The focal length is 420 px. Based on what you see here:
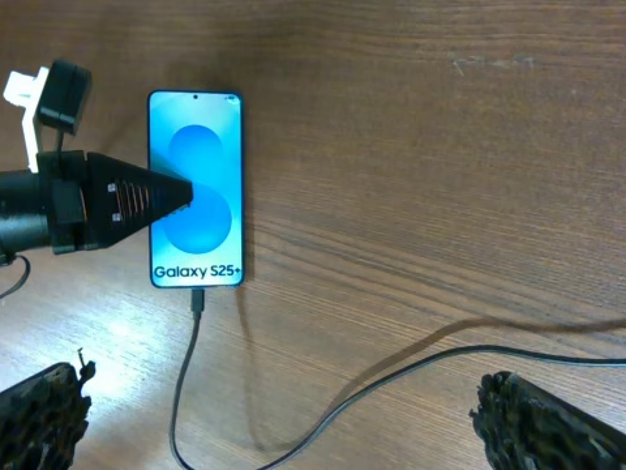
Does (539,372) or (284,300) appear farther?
(284,300)

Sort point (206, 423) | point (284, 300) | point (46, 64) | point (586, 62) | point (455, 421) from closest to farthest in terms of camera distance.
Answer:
point (586, 62) → point (455, 421) → point (284, 300) → point (206, 423) → point (46, 64)

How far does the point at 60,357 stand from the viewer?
440mm

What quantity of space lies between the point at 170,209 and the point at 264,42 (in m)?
0.15

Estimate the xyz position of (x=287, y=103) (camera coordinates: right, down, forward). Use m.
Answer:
(-0.021, -0.104, 0.334)

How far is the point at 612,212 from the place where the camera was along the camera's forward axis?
10.22 inches

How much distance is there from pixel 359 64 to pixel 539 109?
124 mm

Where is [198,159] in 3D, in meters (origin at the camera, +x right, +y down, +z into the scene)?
(-0.093, -0.061, 0.338)

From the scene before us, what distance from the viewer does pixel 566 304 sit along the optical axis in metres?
0.27

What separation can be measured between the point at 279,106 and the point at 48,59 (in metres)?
0.29

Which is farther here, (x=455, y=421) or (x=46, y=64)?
(x=46, y=64)

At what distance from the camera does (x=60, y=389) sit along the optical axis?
83 mm

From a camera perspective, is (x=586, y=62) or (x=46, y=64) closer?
(x=586, y=62)

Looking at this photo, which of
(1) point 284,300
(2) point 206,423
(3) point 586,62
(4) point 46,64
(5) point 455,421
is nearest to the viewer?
(3) point 586,62

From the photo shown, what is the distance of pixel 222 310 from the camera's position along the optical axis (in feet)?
1.19

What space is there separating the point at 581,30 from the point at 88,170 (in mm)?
322

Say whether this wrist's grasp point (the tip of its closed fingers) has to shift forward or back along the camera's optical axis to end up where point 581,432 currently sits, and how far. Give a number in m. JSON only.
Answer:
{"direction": "back", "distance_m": 0.026}

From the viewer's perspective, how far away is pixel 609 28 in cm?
25.7

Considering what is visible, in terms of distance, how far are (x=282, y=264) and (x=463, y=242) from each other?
136mm

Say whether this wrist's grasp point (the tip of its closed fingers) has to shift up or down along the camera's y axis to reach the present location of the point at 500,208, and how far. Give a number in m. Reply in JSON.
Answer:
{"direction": "up", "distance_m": 0.052}

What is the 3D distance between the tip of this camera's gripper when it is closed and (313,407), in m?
0.26

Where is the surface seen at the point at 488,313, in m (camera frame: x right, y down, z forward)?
(0.115, 0.052, 0.285)

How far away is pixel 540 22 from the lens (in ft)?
0.89

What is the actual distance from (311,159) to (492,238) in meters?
0.14

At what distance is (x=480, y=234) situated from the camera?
0.937ft

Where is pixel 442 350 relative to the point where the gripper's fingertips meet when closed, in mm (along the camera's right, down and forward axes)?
(95, 45, 202)

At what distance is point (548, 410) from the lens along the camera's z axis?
0.249 feet
